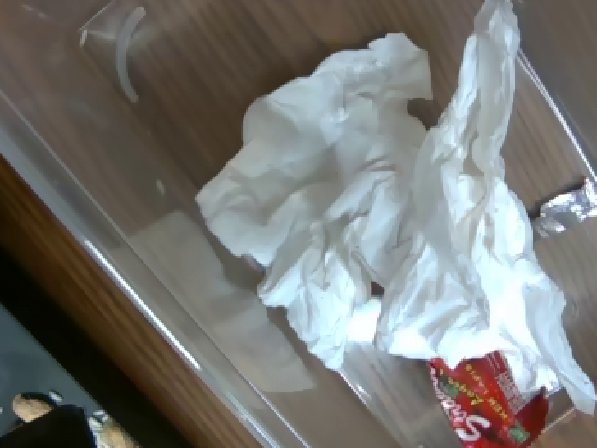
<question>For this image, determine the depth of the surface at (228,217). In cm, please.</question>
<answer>about 22.5 cm</answer>
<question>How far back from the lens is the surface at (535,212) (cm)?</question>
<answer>about 24.8 cm</answer>
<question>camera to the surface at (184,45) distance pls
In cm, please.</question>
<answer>about 23.4 cm</answer>
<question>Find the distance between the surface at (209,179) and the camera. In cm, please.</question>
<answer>about 24.2 cm</answer>
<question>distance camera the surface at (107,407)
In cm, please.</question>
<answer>about 25.0 cm</answer>
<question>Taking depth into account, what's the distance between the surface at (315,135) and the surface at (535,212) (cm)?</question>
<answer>about 11.6 cm</answer>
